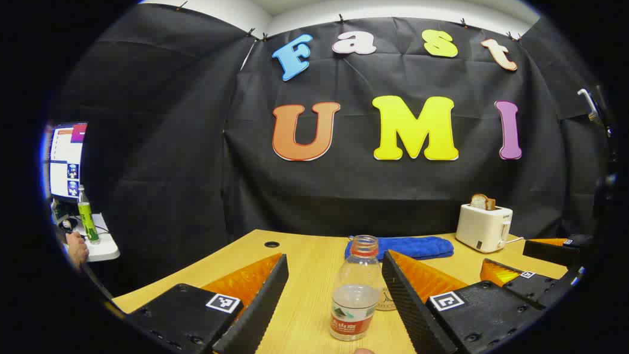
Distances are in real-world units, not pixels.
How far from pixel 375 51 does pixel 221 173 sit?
919mm

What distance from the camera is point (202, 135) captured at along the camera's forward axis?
0.682 meters

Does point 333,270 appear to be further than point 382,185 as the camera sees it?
No

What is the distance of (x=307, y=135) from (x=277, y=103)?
21.9 cm

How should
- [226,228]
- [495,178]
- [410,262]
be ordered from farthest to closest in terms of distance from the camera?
[226,228]
[495,178]
[410,262]

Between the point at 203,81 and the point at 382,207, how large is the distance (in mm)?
947

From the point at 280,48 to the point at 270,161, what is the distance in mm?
668

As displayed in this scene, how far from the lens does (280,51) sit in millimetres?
770

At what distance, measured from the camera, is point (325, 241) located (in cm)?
60.6

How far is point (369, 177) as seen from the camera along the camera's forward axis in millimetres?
655

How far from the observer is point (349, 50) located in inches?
26.79

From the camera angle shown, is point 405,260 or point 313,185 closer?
point 405,260

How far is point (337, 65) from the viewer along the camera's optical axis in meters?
0.705

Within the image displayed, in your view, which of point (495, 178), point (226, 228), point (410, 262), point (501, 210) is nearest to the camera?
point (410, 262)

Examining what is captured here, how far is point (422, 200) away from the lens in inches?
23.74

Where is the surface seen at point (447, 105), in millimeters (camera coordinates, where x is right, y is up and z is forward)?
(503, 319, 564)

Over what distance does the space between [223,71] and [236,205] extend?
2.346ft

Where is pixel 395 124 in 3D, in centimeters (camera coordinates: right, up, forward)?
(28.6, 21.8, 62.4)

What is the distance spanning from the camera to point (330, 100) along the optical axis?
712mm

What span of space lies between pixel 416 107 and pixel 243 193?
80.3 centimetres

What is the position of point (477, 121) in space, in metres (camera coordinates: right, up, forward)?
(0.643, 0.261, 0.534)

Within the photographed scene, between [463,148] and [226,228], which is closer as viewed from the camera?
[463,148]

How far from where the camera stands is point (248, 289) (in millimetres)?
89
